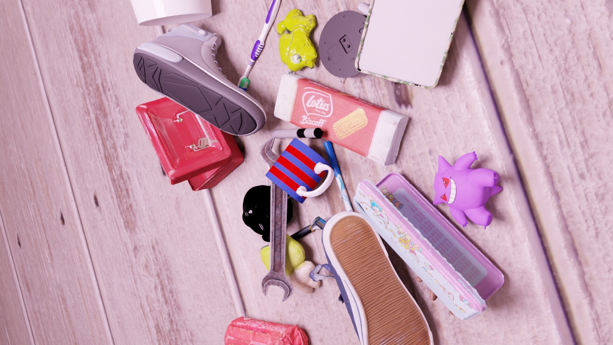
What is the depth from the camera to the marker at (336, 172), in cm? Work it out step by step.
Edge pixels: (326, 141), (349, 211)
Physical size across the line of sight ~ 11.8 cm
Apparent size = sqrt((349 - 326)**2 + (211 - 141)**2) = 74 px
Focal length ~ 440 px
Depth = focal length * physical size / apparent size = 440 * 11.8 / 74 = 70.2 cm
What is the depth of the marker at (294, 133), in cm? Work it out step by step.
Edge pixels: (271, 133), (323, 133)
Physical size across the line of sight ~ 8.4 cm
Apparent size = 323 - 271 = 52 px
Depth = focal length * physical size / apparent size = 440 * 8.4 / 52 = 71.1 cm
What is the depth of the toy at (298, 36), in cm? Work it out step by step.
Edge pixels: (295, 8), (297, 71)
Physical size across the line of sight ~ 10.1 cm
Apparent size = sqrt((297 - 295)**2 + (71 - 8)**2) = 63 px
Depth = focal length * physical size / apparent size = 440 * 10.1 / 63 = 70.5 cm
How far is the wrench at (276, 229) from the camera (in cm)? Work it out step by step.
Edge pixels: (274, 137), (275, 286)
Physical size across the line of sight ~ 24.8 cm
Apparent size = sqrt((275 - 274)**2 + (286 - 137)**2) = 149 px
Depth = focal length * physical size / apparent size = 440 * 24.8 / 149 = 73.2 cm
